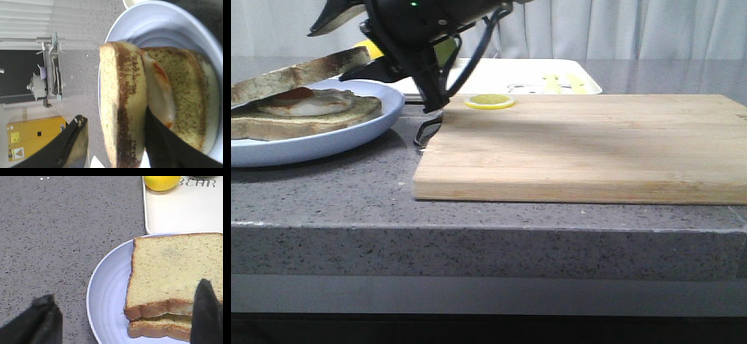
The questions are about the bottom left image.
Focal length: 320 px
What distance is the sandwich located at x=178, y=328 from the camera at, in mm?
About 325mm
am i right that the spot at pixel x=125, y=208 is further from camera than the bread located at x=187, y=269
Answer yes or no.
Yes
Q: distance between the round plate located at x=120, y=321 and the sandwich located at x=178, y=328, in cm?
About 6.3cm
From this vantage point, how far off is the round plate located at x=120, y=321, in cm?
About 34.7cm
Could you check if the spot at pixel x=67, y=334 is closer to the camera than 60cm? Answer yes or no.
Yes
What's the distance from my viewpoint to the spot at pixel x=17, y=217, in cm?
About 48.6cm
